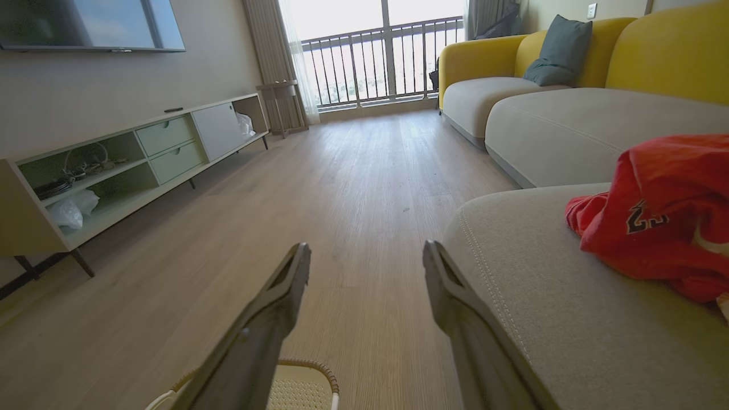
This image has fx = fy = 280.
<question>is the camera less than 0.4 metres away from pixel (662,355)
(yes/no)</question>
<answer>yes</answer>
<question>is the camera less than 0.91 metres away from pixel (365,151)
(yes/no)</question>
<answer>no</answer>
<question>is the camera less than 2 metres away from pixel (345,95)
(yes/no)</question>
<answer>no</answer>
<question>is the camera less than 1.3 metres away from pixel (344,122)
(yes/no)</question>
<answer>no</answer>
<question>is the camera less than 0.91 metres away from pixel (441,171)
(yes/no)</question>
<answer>no</answer>
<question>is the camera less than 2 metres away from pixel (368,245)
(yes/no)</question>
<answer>yes</answer>
